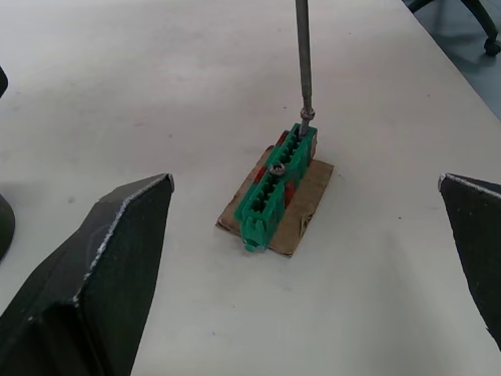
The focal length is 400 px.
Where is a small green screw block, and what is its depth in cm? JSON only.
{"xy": [260, 213], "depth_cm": 12.4}
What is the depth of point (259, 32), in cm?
22.0
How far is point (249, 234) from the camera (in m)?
0.124
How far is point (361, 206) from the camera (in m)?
0.139
